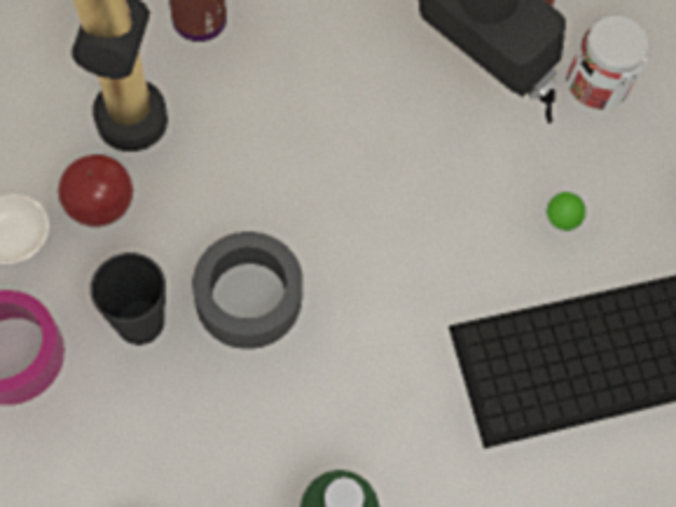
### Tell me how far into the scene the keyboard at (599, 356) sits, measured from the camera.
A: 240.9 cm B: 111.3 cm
B

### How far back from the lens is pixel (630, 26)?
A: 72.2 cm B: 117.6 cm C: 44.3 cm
B

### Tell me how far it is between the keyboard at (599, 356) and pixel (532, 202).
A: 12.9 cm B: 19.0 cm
B

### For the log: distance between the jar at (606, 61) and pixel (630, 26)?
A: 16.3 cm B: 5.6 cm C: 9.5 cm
B

